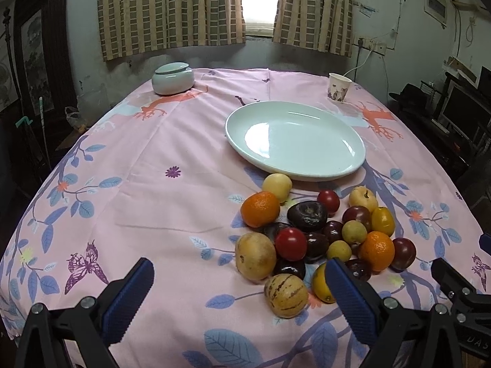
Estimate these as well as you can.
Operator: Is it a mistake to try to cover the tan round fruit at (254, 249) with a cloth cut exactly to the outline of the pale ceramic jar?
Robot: no
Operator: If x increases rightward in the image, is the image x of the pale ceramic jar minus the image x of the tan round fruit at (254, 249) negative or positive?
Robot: negative
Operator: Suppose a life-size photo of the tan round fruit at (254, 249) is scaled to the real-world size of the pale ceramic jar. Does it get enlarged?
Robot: yes
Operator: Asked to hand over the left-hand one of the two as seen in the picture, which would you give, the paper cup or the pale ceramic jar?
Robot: the pale ceramic jar
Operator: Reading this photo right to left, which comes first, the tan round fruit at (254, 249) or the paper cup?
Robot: the paper cup
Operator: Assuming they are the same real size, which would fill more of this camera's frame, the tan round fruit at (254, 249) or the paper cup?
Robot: the tan round fruit
